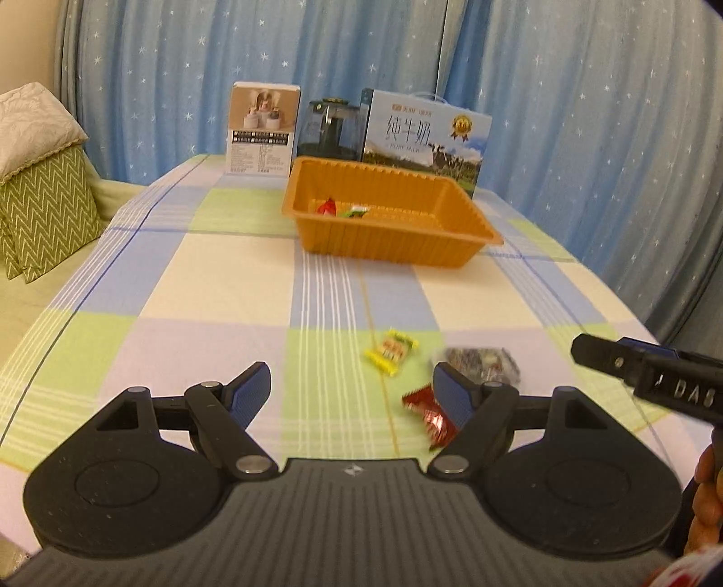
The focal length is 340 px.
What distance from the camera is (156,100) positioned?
0.935 m

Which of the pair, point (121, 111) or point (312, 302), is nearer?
point (312, 302)

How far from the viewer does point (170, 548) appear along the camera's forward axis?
34 mm

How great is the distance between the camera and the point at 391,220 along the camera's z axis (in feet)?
1.740

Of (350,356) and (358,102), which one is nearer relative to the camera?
(350,356)

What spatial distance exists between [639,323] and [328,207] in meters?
0.529

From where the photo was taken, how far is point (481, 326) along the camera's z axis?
1.147ft

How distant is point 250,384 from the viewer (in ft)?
0.366

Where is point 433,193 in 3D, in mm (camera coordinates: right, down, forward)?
(137, -158, 553)

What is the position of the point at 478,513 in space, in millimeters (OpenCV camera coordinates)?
(21, 39, 45)

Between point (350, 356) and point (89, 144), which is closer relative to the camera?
point (350, 356)

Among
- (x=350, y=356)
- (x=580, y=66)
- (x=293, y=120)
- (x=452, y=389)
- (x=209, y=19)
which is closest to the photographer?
(x=452, y=389)

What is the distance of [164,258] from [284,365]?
21.6 cm

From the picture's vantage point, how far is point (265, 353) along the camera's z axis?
270 mm

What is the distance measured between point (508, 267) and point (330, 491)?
0.497 meters

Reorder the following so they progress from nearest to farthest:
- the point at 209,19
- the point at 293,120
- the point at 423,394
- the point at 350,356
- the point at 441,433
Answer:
the point at 441,433 → the point at 423,394 → the point at 350,356 → the point at 293,120 → the point at 209,19

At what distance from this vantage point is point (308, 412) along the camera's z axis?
0.757 ft

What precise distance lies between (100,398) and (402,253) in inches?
14.26

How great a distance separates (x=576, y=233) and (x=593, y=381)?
0.847 metres

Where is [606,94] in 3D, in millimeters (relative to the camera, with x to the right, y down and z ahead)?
(743, -559, 654)

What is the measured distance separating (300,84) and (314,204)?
56.3cm

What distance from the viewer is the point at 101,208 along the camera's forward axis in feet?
3.241

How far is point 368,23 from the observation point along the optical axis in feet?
2.470
